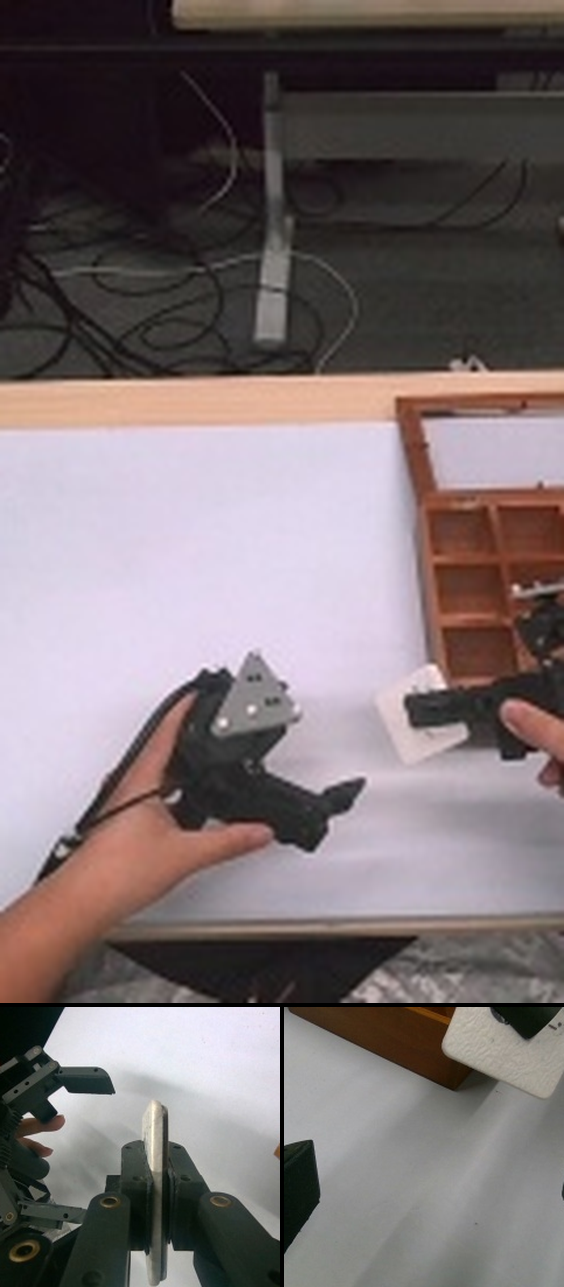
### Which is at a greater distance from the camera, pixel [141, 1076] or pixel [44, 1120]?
pixel [141, 1076]

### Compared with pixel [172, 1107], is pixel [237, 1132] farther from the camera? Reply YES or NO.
NO

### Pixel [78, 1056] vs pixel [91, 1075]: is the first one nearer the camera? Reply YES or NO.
NO

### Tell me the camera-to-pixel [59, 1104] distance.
37.9 cm

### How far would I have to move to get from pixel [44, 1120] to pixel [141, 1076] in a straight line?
10.7 cm

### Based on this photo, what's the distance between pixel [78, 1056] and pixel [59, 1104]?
7.9 cm

